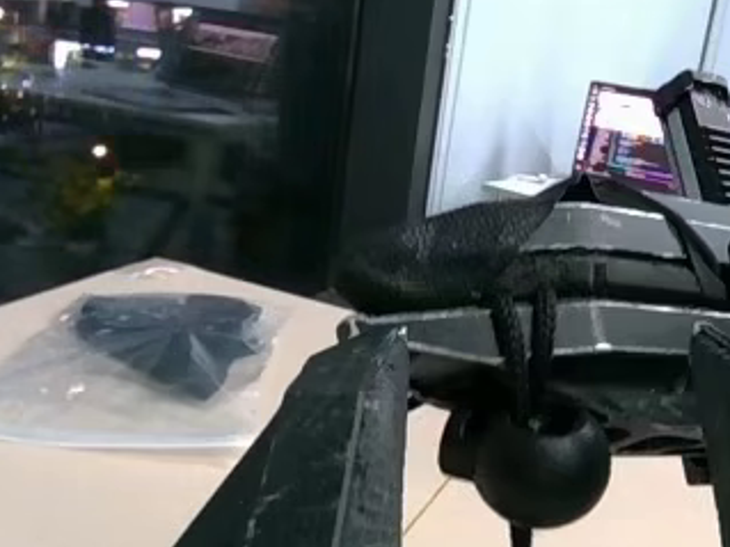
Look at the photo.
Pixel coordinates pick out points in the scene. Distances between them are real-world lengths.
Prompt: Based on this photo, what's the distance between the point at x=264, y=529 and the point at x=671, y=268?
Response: 7.9 cm

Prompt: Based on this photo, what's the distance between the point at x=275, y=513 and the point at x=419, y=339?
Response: 4.0 cm

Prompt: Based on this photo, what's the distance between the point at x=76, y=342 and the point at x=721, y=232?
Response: 57.2 cm

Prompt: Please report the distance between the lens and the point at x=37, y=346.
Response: 63.3 cm

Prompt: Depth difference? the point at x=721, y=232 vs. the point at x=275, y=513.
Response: 6.4 cm

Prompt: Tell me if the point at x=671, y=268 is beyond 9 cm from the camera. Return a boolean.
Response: true

